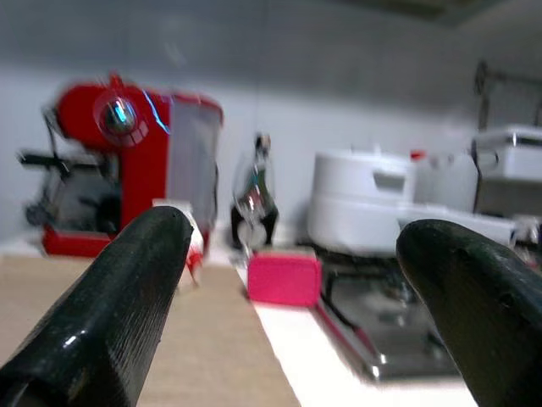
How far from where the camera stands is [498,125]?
2.993 ft

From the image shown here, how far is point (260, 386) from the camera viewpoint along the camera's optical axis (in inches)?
10.80

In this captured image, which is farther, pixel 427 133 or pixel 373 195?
pixel 427 133

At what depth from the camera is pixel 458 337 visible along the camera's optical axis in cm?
7.6

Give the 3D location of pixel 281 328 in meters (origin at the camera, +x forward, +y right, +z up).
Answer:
(0.386, 0.014, -0.145)

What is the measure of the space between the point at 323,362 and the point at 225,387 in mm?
102

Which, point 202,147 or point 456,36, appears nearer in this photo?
point 202,147

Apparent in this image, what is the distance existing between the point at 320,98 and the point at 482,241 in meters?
0.790

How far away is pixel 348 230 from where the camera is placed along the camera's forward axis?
59.0 cm

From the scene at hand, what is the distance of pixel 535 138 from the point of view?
79.4cm

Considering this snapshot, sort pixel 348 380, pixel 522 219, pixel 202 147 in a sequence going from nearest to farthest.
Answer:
pixel 348 380 < pixel 202 147 < pixel 522 219

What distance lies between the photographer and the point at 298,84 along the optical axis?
0.808m

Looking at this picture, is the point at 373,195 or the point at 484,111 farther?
the point at 484,111

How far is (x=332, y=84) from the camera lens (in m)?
0.822

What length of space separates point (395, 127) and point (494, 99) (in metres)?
0.296

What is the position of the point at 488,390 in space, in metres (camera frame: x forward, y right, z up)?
(0.068, 0.044, -0.038)

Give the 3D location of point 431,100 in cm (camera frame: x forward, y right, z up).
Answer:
(86.9, 41.6, 25.3)

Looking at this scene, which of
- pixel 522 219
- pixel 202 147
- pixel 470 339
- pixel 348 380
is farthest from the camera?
pixel 522 219

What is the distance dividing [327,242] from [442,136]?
1.651ft

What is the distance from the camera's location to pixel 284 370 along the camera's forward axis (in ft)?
0.981

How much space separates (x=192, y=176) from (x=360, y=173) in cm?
28.1

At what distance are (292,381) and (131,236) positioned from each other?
265 millimetres

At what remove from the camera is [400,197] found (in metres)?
0.588
